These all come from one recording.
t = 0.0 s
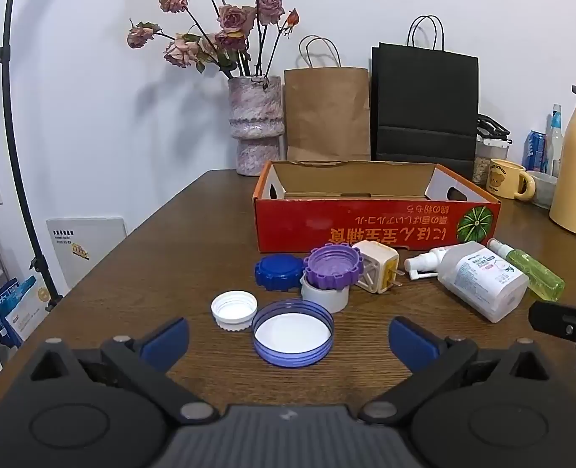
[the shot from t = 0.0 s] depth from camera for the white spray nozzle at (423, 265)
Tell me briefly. Close to 0.330 metres.
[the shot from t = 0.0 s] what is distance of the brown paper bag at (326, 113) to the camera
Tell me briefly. Roughly 0.730 metres.
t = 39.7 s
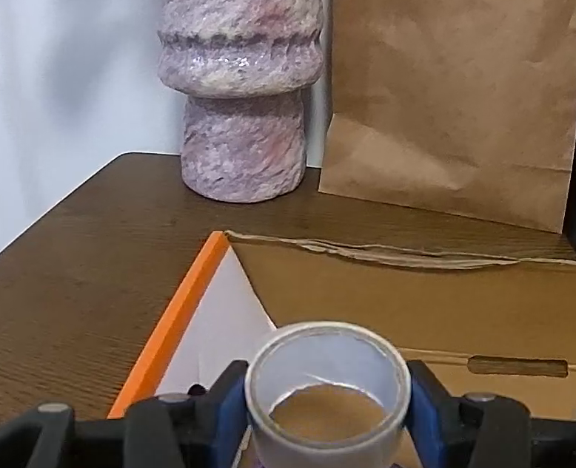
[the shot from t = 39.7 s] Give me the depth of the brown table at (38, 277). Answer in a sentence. Its depth is about 0.370 metres.
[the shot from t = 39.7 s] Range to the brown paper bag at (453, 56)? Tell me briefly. Looks like 0.405 metres.
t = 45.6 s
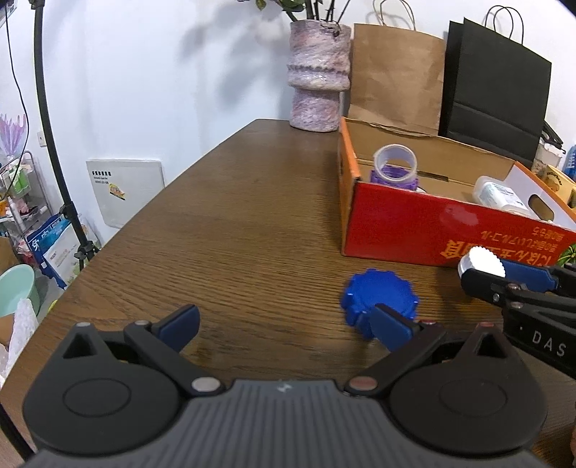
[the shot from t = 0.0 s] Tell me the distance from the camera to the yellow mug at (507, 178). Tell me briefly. Roughly 0.605 metres from the viewpoint.
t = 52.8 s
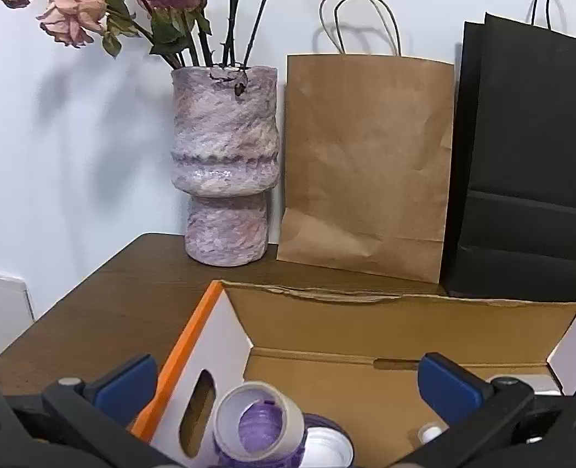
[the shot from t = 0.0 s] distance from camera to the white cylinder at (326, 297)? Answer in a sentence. I'd say 0.281 metres.
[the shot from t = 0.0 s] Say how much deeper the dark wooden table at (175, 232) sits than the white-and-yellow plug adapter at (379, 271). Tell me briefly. About 0.174 metres.
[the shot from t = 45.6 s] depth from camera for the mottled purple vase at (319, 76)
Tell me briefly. Close to 0.457 metres.
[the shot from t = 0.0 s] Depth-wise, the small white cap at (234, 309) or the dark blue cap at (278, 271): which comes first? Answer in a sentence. The nearer one is the small white cap.
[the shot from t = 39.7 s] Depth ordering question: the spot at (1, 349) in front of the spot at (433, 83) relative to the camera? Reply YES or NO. YES
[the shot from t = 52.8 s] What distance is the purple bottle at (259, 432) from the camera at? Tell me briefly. About 0.220 metres from the camera.
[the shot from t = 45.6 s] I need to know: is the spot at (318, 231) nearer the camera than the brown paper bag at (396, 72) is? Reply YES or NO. YES
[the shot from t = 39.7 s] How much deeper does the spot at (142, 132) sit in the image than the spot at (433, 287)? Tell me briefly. 0.318 metres farther.
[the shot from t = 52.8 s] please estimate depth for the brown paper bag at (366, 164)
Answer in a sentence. I'd estimate 0.486 metres.
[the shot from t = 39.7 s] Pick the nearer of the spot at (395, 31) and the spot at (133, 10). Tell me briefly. Should be the spot at (395, 31).
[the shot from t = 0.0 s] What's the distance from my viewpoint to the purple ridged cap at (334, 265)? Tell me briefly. Somewhere near 0.286 metres.
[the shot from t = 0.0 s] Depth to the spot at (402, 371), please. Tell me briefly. Around 0.217 metres.
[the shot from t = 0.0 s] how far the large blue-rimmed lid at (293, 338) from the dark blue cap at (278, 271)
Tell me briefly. Best guess: 0.089 metres.
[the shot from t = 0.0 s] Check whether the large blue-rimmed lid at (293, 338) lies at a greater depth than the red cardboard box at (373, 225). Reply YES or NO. NO
